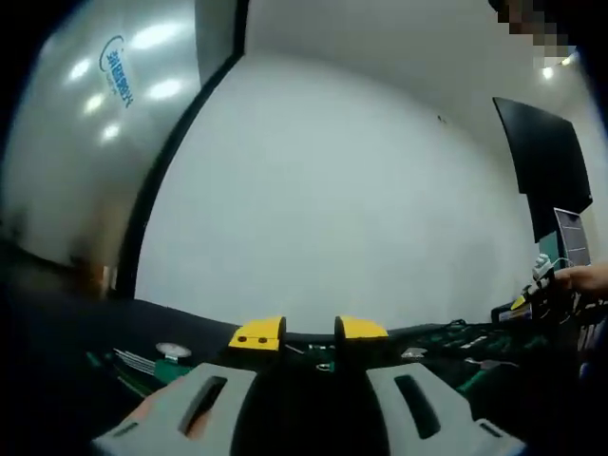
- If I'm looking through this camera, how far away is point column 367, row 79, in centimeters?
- Around 108.9cm.
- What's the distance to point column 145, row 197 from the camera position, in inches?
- The camera is 21.8in from point column 145, row 197.
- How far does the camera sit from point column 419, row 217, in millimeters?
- Depth: 843mm.
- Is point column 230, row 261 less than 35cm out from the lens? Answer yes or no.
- No.
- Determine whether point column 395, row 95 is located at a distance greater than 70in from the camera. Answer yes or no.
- No.
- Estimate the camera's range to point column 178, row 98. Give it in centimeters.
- Roughly 57.2cm from the viewpoint.
